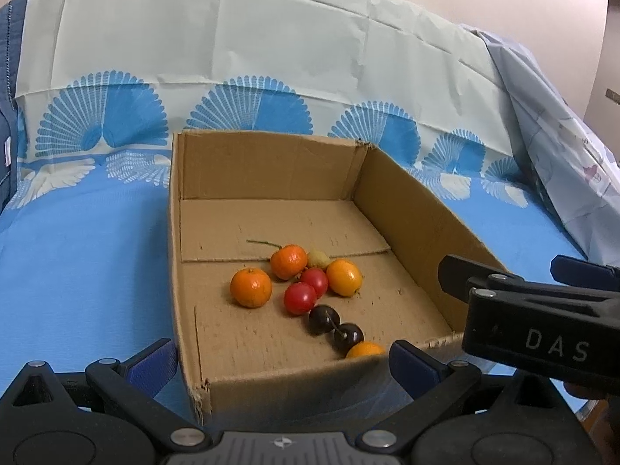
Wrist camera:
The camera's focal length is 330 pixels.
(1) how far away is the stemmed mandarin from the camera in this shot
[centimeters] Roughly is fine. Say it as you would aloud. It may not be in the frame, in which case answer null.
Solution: Thirty-four centimetres.
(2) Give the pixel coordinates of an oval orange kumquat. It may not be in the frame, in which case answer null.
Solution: (345,278)
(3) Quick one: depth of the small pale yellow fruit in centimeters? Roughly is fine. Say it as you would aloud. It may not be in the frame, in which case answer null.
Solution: Thirty-five centimetres.
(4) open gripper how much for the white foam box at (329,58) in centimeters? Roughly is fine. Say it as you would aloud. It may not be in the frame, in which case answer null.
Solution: null
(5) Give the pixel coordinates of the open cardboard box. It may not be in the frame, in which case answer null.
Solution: (404,216)
